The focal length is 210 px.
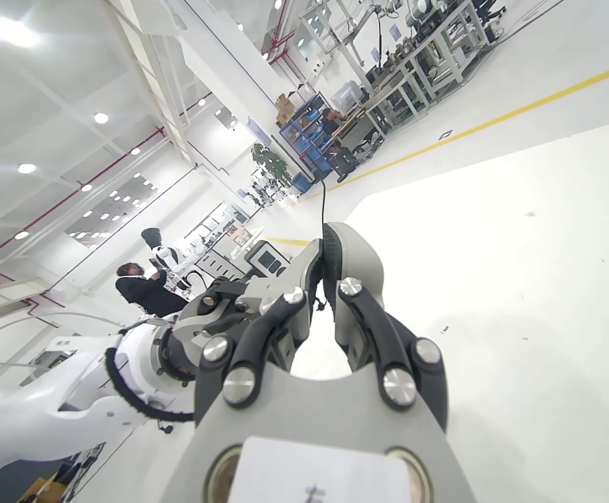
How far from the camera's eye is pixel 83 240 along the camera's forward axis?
5416 mm

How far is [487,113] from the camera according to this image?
203.5 cm

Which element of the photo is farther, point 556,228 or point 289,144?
point 289,144

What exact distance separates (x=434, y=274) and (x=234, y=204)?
22.874 feet

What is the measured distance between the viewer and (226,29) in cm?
407.3

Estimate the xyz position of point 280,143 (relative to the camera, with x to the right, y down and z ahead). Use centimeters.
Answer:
(-92.6, -201.2, 461.9)

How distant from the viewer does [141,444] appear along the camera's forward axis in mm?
2228

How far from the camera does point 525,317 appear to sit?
0.224m

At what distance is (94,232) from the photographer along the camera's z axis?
216.68 inches

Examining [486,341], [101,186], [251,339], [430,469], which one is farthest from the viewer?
[101,186]

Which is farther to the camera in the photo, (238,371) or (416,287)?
(416,287)

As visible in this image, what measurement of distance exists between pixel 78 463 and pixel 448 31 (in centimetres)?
789.8

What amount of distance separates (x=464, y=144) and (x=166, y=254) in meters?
3.276

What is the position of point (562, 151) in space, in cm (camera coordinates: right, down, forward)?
(38.1, -13.3, 33.6)

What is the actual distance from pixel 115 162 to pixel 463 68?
803.9 cm

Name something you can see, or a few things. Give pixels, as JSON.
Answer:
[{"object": "zip tie", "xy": [324, 205]}]

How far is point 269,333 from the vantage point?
0.239 ft

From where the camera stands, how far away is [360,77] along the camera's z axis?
3849mm
